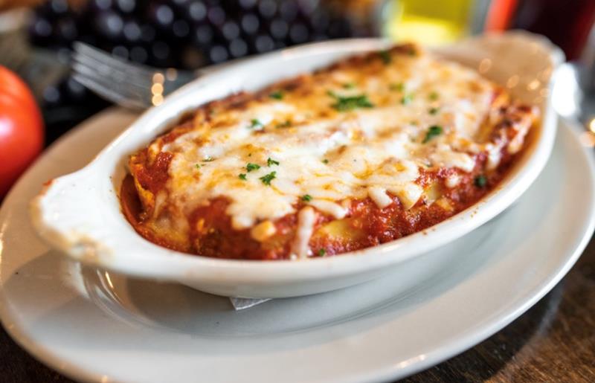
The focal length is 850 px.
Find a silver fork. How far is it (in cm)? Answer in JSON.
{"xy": [126, 78], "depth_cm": 44.5}
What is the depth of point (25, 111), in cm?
41.8
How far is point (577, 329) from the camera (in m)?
0.343
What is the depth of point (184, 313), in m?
0.322
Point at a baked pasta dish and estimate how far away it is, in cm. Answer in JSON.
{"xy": [326, 161], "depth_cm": 34.9}
